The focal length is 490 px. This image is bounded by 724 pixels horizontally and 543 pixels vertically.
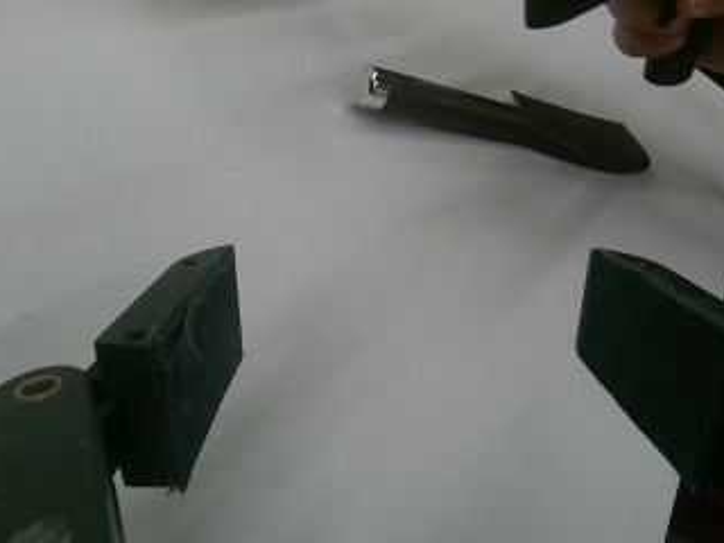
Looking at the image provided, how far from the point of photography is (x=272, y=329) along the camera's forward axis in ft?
0.51

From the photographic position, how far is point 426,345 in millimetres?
176

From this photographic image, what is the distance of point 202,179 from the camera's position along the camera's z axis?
179 mm

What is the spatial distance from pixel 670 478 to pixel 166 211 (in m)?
0.21

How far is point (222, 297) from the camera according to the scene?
0.09 metres

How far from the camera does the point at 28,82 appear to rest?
17.3 centimetres

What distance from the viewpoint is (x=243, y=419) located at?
0.14 meters

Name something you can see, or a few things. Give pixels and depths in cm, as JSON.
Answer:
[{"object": "handle", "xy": [503, 111], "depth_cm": 26.1}]

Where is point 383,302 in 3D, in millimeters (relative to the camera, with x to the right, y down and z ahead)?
(8, 11, 180)

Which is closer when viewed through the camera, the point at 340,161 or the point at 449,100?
the point at 340,161

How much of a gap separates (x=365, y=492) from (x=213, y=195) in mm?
112

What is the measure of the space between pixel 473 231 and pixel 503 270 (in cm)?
2.2

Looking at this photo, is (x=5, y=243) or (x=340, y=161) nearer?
(x=5, y=243)

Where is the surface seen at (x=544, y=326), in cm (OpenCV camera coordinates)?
(7.6, 2.3, 20.5)

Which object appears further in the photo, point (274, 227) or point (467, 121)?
point (467, 121)

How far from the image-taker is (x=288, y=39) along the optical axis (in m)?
0.25

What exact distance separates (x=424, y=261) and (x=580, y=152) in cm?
14.9

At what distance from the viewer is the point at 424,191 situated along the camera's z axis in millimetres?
224
